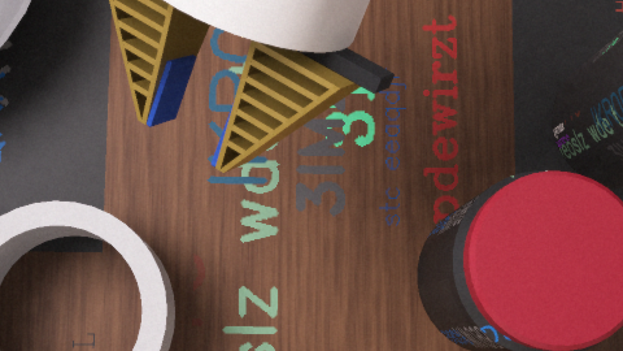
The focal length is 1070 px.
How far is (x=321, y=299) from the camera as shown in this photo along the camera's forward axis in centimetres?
51.9

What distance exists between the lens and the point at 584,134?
0.491 meters

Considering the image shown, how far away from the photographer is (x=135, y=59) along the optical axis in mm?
399

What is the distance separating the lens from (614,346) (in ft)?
1.714

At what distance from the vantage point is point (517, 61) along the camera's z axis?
0.542 metres

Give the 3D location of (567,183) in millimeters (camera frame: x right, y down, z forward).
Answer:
(97, 3, 409)

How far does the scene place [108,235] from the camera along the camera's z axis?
1.545 ft

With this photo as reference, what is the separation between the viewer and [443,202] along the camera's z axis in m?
0.529

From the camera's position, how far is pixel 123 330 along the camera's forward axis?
20.16 inches

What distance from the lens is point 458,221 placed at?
1.420 ft

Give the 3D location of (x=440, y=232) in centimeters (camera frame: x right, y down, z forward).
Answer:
(5.7, 2.5, 47.7)
